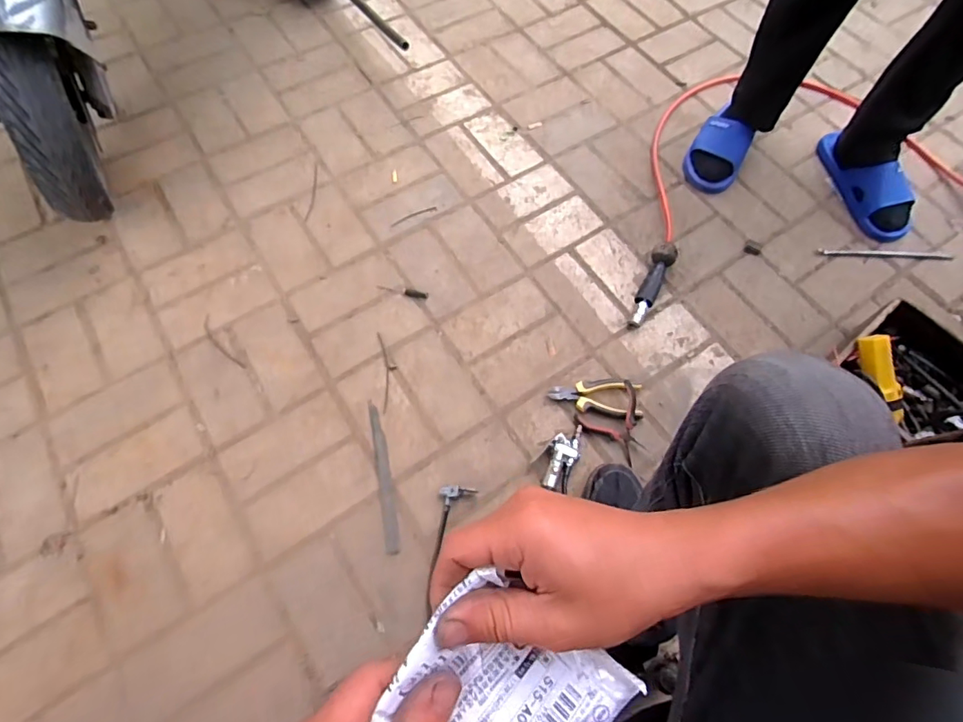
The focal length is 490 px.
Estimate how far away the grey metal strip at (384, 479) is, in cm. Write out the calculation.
Edge pixels: (374, 404), (395, 555)
Physical size across the view ≈ 23.0 cm
Apparent size = √((395 - 374)² + (555 - 404)²) = 152 px
Depth = focal length × physical size / apparent size = 490 × 23.0 / 152 = 74.1 cm
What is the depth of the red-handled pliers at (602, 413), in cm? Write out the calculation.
Edge pixels: (626, 380), (627, 465)
Physical size across the view ≈ 13.4 cm
Apparent size = √((627 - 626)² + (465 - 380)²) = 85 px
Depth = focal length × physical size / apparent size = 490 × 13.4 / 85 = 77.2 cm
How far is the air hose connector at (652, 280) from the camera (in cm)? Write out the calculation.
Edge pixels: (671, 242), (629, 328)
Physical size across the view ≈ 17.0 cm
Apparent size = √((671 - 629)² + (328 - 242)²) = 96 px
Depth = focal length × physical size / apparent size = 490 × 17.0 / 96 = 86.8 cm
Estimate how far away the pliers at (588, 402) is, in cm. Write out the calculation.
Edge pixels: (547, 395), (636, 400)
Physical size across the view ≈ 14.2 cm
Apparent size = √((636 - 547)² + (400 - 395)²) = 89 px
Depth = focal length × physical size / apparent size = 490 × 14.2 / 89 = 78.2 cm
